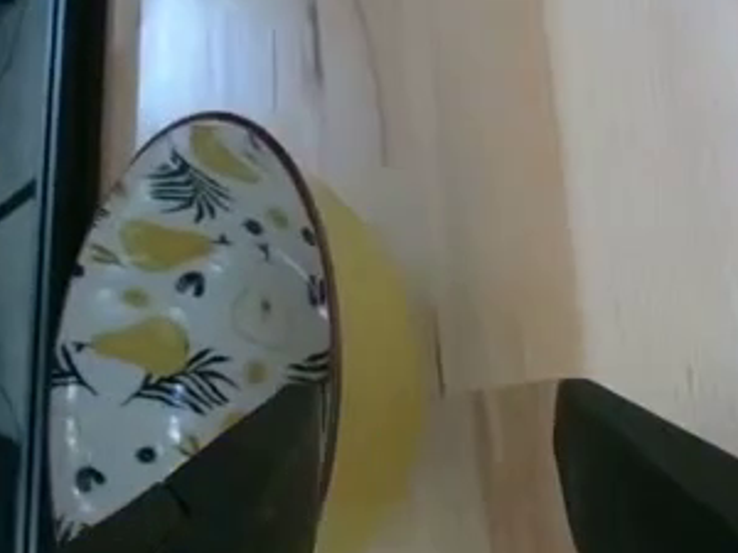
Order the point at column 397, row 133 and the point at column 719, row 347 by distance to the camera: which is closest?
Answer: The point at column 719, row 347
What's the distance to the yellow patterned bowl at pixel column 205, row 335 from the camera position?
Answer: 223mm
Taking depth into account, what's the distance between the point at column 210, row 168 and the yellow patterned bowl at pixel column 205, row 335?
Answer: 51mm
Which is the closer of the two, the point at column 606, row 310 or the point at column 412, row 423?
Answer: The point at column 606, row 310
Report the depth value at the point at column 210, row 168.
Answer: 197mm
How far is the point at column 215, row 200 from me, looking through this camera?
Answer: 208mm
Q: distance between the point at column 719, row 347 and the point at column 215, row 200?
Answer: 126mm
